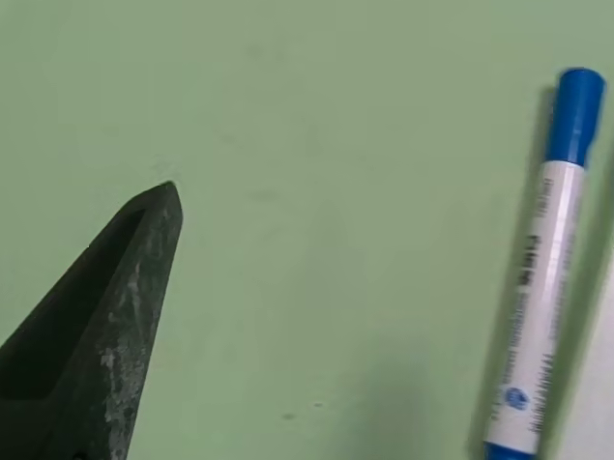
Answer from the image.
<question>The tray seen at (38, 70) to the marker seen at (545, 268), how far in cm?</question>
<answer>about 21.1 centimetres</answer>
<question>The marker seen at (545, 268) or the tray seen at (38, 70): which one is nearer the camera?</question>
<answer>the marker</answer>
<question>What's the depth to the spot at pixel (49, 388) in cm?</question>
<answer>about 7.9 centimetres</answer>
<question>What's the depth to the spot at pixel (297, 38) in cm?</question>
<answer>about 25.1 centimetres</answer>
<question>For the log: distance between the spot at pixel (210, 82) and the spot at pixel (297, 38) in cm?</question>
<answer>about 3.9 centimetres</answer>
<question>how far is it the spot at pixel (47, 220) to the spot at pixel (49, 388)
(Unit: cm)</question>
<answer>about 17.9 centimetres</answer>
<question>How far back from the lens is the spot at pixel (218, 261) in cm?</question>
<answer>about 23.3 centimetres</answer>
